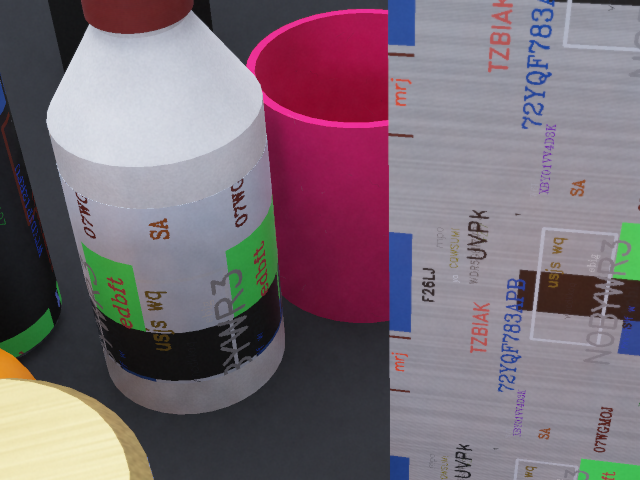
**Question:** Tell me how far into the scene pixel (409, 290) sits, measured from the camera. Use cm. A rough figure will do.
**Answer:** about 22 cm

**Question:** depth check: pixel (45, 84) vs pixel (320, 103), which is farther
**Answer:** pixel (45, 84)

**Question:** Please tell me the depth of pixel (147, 89) as seen from the camera. Use cm. A rough figure will do.
**Answer:** about 29 cm

**Question:** How far is pixel (160, 270) from where the picture was taken? Use cm. A rough figure will do.
**Answer:** about 32 cm

**Question:** Estimate depth: pixel (238, 287). Use cm. A rough figure will do.
**Answer:** about 33 cm

